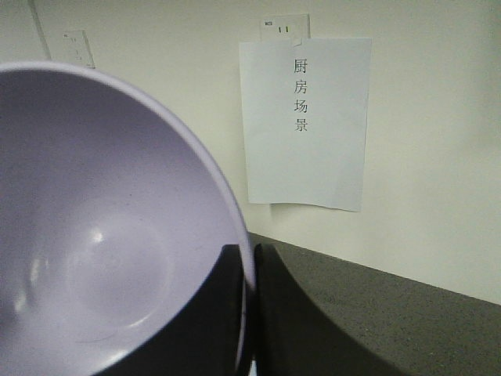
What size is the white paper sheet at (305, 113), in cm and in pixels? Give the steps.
Physical size ~ 29.1 cm
Edge pixels: (305, 39), (305, 203)
Size in the image = 203 - 39 = 164 px
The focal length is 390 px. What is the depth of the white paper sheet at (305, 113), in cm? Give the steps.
Distance from the camera = focal length * physical size / size in the image = 390 * 29.1 / 164 = 69.2 cm
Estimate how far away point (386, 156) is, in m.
0.62
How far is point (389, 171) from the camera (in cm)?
62.9
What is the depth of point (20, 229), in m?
0.16
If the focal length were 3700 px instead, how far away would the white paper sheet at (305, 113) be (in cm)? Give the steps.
Distance from the camera = focal length * physical size / size in the image = 3700 * 29.1 / 164 = 656.5 cm
